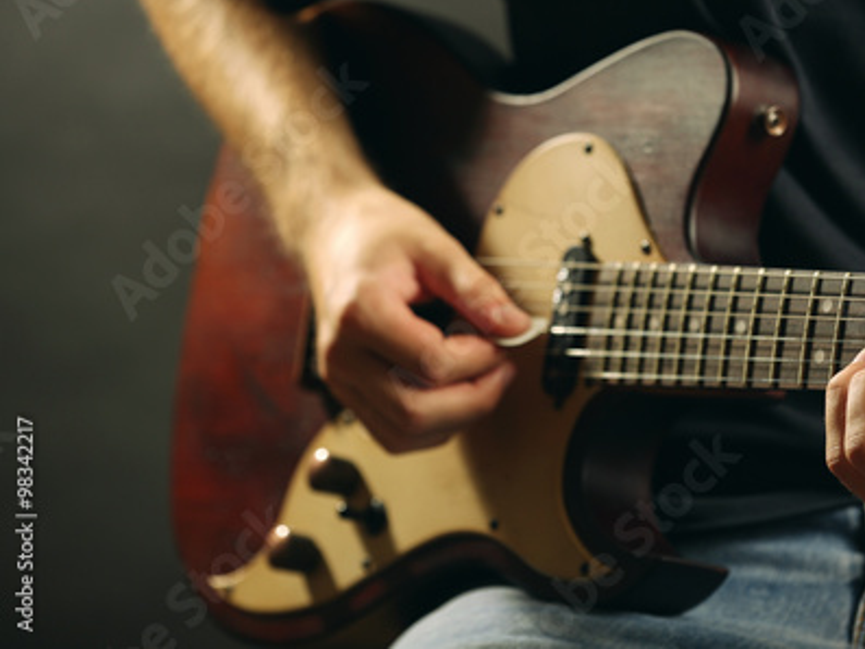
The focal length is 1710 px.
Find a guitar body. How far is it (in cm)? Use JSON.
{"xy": [539, 449], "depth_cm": 83.3}
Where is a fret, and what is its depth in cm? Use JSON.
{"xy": [728, 327], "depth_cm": 74.1}
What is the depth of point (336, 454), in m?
0.924
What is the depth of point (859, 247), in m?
0.823
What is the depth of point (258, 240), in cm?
99.6
